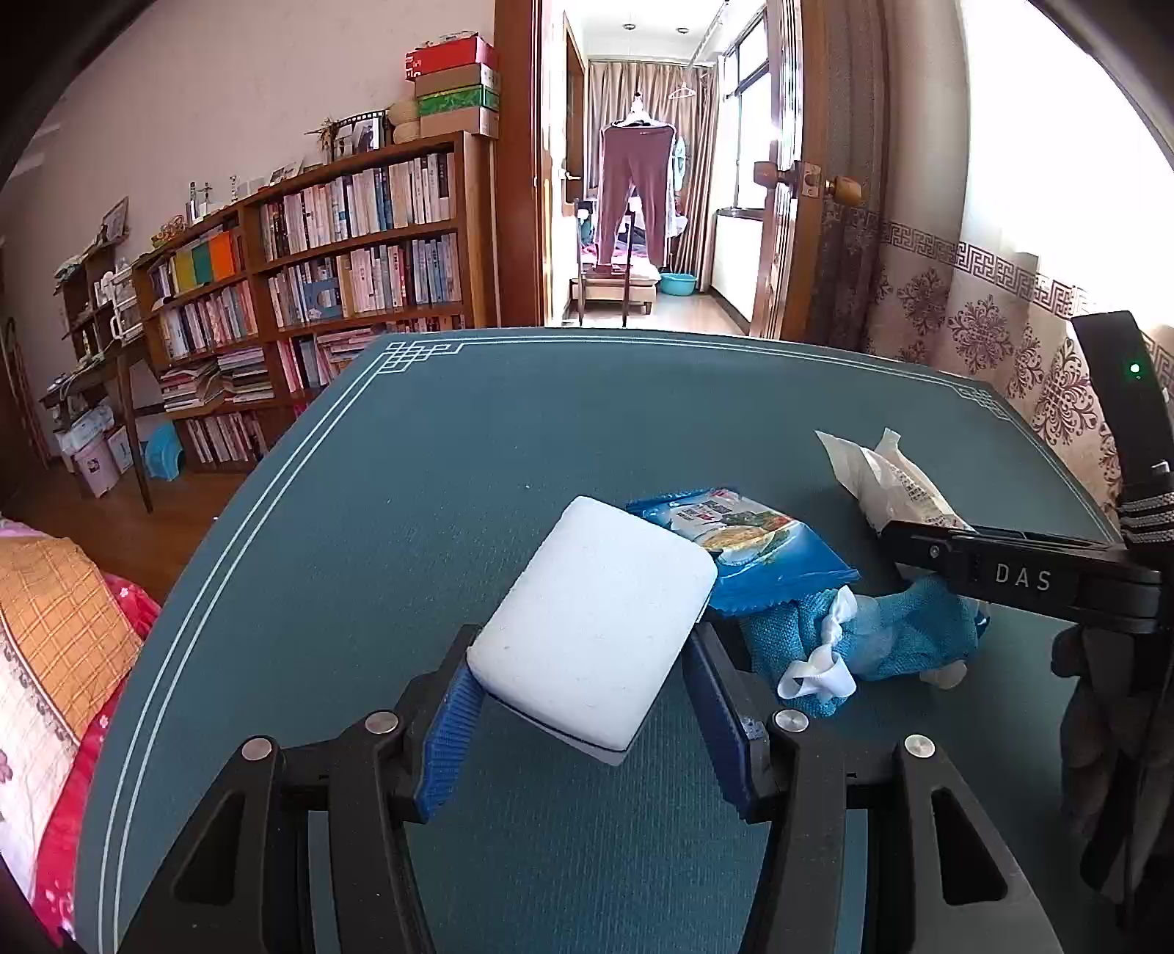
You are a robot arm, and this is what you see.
**For the blue cloth at (923, 627) to reach the location of the blue packet at (768, 555), what distances along the camera's left/right, up/down and forward/back are needed? I need it in centimetres. Positive means right and down and forward. Format: JSON**
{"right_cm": -6.7, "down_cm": -2.9, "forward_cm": 0.9}

**Across the image, toward the blue cloth at (923, 627), which way does the white sponge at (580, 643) need to go? Left or right? Format: JSON**
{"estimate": "right"}

**Is a finger opening of 2 cm too small for the white sponge? Format: JSON**
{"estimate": true}

